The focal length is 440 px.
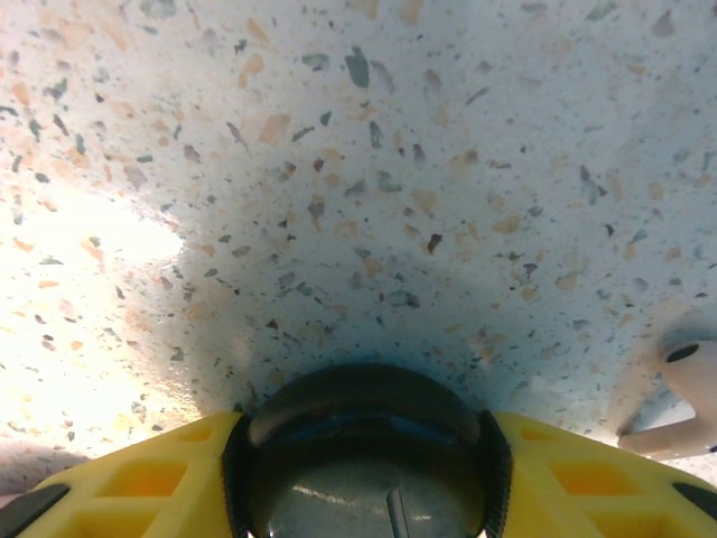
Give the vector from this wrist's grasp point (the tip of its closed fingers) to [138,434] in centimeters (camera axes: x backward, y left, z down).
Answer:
(-0.1, 4.9, 0.0)

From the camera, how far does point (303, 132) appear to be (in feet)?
0.213

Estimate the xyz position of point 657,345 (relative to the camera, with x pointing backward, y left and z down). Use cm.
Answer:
(-8.4, -5.8, 1.4)

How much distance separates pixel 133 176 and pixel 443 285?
0.053 m

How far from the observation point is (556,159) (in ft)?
0.220

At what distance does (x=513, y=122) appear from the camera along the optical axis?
6.5cm

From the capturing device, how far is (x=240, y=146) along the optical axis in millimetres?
66

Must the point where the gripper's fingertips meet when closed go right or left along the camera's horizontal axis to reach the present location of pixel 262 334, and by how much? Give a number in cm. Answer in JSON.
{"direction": "left", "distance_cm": 2.0}

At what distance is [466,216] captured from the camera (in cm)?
7.1

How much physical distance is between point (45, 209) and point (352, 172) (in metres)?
0.050

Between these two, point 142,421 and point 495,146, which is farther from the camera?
point 142,421

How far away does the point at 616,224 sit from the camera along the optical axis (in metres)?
0.072

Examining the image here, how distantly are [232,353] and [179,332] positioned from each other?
0.010 meters

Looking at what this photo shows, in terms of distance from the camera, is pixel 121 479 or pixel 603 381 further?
pixel 603 381

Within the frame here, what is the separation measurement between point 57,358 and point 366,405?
0.061m

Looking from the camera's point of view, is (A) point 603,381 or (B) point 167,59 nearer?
(B) point 167,59

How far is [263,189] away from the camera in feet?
0.226

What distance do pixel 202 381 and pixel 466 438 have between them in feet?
0.170

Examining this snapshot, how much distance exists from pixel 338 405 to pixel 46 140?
0.200 ft

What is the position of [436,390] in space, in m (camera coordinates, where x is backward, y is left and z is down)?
(-0.079, -0.014, 0.021)

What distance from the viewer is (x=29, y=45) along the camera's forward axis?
2.32 inches

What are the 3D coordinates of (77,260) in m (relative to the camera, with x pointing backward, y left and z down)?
(-0.074, 0.048, -0.002)

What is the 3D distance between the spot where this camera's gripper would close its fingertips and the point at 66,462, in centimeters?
6.8

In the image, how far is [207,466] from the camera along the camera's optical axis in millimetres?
68
